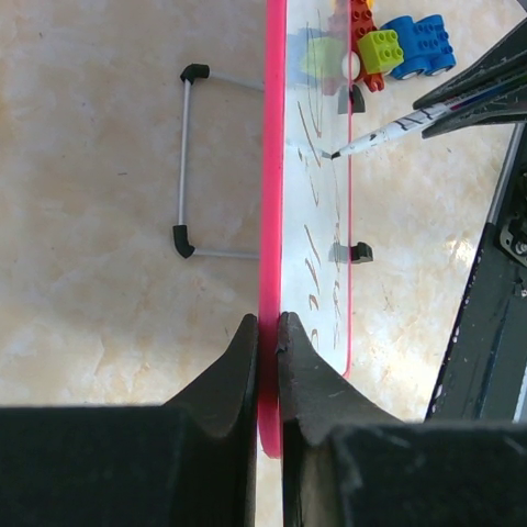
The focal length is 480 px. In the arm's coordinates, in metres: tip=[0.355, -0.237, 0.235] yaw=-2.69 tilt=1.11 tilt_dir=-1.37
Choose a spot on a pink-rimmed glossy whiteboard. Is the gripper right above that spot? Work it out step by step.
Pink-rimmed glossy whiteboard: at (288, 244)
Where the gripper would land: (135, 337)
Gap right in the picture: about 0.004 m
Gap up in the picture: about 0.025 m
Picture right, in the arm's axes = (cos(yaw), sin(yaw)) = (cos(-2.69), sin(-2.69)) = (-0.900, -0.436)
Picture up, in the arm's axes = (-sin(yaw), cos(yaw)) = (0.436, -0.900)
Move = gap right * picture right + gap up * picture up = 0.004 * (-0.900, -0.436) + 0.025 * (0.436, -0.900) = (0.007, -0.024) m
Goal = tip + move = (0.355, -0.237) + (0.007, -0.024) = (0.362, -0.261) m
Distance to move = sqrt(0.007^2 + (-0.024)^2) = 0.025 m
Lined up (within 0.02 m)? 0.025 >= 0.02, so no
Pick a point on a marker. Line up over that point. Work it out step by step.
Marker: at (413, 121)
Where the gripper would land: (135, 337)
Gap right in the picture: about 0.117 m
Gap up in the picture: about 0.120 m
Picture right, in the arm's axes = (cos(yaw), sin(yaw)) = (cos(-2.69), sin(-2.69)) = (-0.900, -0.436)
Picture up, in the arm's axes = (-sin(yaw), cos(yaw)) = (0.436, -0.900)
Move = gap right * picture right + gap up * picture up = 0.117 * (-0.900, -0.436) + 0.120 * (0.436, -0.900) = (-0.053, -0.159) m
Goal = tip + move = (0.355, -0.237) + (-0.053, -0.159) = (0.302, -0.396) m
Distance to move = sqrt((-0.053)^2 + (-0.159)^2) = 0.168 m
Lined up before moving (within 0.02 m)? 0.168 >= 0.02, so no
